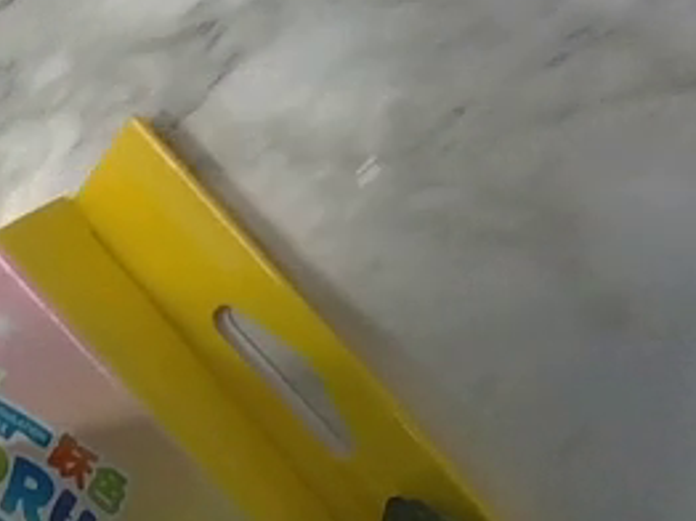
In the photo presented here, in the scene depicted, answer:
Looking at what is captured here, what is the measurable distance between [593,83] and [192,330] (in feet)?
0.201

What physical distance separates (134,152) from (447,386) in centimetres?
5.5

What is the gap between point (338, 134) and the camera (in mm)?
145

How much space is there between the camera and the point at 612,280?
13.9 cm

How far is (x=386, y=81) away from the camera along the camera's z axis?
0.468ft

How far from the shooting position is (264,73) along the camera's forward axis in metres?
0.147

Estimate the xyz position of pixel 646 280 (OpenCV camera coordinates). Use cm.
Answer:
(3.6, 0.3, 13.8)

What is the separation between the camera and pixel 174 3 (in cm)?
14.9

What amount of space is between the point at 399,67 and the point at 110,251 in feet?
0.156

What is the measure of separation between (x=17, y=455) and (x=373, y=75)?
7.0cm

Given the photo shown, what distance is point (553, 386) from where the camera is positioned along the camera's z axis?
0.143 meters

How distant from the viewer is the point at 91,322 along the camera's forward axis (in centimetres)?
13.6

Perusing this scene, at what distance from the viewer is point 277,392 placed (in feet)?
0.485

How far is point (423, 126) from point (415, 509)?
50 mm

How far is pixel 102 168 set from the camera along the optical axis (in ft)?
0.492

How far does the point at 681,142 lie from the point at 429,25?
1.33 inches

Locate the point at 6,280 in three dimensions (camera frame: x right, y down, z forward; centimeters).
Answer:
(-4.5, 0.2, 13.3)

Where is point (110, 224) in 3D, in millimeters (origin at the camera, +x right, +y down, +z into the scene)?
(-34, -5, 150)
